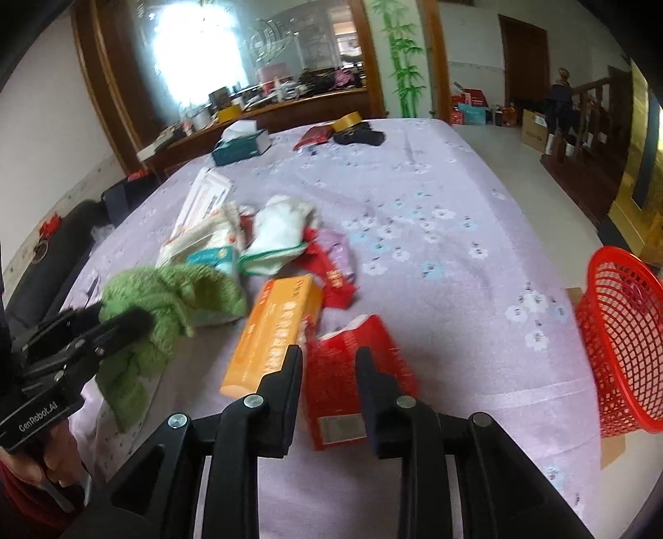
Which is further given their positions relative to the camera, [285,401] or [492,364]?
[492,364]

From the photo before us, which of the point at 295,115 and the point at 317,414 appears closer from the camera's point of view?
the point at 317,414

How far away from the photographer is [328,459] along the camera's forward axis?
0.132 metres

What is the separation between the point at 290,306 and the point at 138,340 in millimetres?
111

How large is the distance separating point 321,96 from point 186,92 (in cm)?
78.7

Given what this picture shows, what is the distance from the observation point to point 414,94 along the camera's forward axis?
0.765 metres

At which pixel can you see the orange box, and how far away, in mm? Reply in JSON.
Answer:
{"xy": [273, 327], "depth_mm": 180}

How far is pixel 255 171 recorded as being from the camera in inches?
19.36

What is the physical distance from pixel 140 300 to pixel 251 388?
0.300 ft

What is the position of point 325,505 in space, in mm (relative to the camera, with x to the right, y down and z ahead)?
(-1, 130, 111)

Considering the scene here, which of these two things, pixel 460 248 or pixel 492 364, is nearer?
pixel 492 364

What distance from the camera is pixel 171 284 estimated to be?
0.478ft

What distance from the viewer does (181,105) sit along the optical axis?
36.35 inches

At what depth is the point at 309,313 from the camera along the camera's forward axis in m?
0.187

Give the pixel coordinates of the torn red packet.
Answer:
(356,373)

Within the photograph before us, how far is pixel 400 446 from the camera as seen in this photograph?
63mm

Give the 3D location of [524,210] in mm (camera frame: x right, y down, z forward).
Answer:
(1428, -552, 1364)

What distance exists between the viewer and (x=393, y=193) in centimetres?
31.6

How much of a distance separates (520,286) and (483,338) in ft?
0.220
